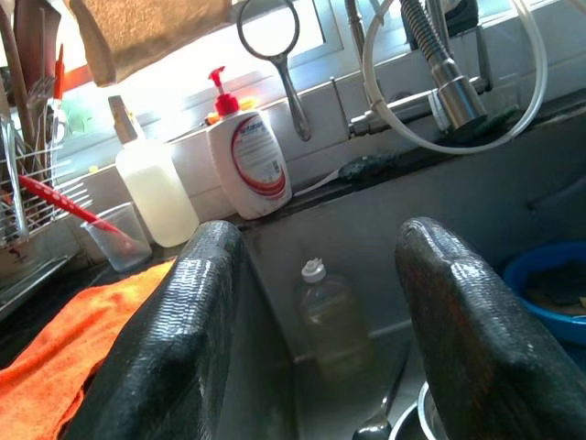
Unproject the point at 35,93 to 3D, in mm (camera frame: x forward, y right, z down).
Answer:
(435, -314, -151)

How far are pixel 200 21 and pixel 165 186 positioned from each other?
0.218 meters

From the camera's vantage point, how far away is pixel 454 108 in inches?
9.91

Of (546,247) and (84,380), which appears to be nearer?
(84,380)

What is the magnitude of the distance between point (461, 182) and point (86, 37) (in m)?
0.504

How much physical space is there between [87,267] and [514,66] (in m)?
0.667

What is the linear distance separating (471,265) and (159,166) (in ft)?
1.526

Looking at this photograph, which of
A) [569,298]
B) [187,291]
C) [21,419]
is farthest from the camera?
[569,298]

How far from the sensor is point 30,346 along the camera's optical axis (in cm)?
32.9

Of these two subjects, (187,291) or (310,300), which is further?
(310,300)

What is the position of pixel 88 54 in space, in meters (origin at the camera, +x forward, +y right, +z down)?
(0.456, -0.263, -0.207)

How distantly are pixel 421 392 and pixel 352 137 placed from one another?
302 mm

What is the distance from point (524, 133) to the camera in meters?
0.445

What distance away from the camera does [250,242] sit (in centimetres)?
47.9

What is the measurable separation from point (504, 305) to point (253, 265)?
43.5 centimetres

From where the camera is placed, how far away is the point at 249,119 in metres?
0.456

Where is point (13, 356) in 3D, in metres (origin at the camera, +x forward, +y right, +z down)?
(0.345, -0.270, 0.132)

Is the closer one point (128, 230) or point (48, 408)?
point (48, 408)

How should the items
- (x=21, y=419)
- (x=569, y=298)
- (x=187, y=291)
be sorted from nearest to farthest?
(x=187, y=291)
(x=21, y=419)
(x=569, y=298)

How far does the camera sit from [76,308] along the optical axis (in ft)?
1.253

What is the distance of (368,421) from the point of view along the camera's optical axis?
406 mm

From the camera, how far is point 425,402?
1.122ft

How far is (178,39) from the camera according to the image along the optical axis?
18.62 inches
